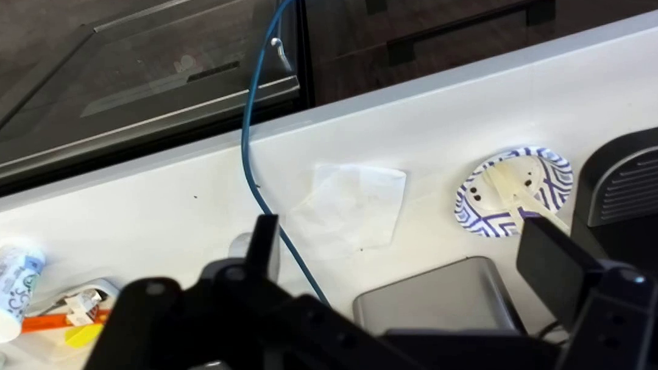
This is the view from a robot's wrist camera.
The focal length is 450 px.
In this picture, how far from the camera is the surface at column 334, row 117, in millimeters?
550 mm or so.
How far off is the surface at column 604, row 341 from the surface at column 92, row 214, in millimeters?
Straight line: 656 mm.
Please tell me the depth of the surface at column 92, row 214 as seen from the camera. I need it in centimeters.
That's 61.8 cm.
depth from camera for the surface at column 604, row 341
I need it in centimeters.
Somewhere near 8.7 cm.
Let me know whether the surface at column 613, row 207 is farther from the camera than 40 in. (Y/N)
N
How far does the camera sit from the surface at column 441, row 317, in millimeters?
Roughly 661 mm.
